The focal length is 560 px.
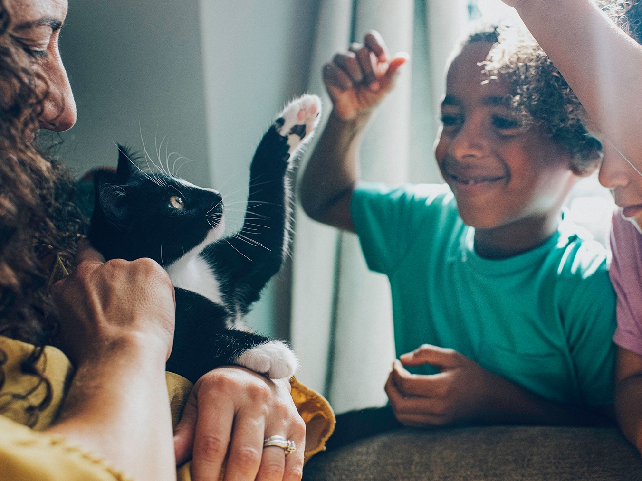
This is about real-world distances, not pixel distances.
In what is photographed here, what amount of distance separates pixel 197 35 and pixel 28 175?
0.25m

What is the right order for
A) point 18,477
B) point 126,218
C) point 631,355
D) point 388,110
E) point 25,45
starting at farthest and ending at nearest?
point 388,110
point 631,355
point 126,218
point 25,45
point 18,477

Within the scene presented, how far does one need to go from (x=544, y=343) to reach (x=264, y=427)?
1.59 feet

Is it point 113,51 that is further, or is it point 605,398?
point 605,398

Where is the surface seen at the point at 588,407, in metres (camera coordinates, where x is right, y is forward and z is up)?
(0.39, 0.79, -0.25)

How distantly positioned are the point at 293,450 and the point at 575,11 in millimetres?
462

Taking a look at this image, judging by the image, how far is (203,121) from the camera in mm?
622

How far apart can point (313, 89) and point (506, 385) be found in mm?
496

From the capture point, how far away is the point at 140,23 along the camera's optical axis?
592 millimetres

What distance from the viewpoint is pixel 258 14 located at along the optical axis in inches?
26.1

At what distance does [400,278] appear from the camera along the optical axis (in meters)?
0.92

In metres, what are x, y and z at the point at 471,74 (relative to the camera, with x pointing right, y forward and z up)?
(0.22, 0.81, 0.24)

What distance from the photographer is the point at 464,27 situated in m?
0.84

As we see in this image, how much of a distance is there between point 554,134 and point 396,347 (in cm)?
41

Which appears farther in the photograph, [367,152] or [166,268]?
[367,152]

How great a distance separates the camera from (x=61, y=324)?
489mm

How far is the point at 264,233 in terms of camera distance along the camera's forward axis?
670mm

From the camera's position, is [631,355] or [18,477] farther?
[631,355]

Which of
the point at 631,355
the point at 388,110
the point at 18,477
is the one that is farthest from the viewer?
the point at 388,110

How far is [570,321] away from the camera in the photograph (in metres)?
0.78

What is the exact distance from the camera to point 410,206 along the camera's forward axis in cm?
94

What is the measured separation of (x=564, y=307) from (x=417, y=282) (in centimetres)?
24

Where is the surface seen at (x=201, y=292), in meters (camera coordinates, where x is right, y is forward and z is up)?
(-0.13, 0.62, -0.06)
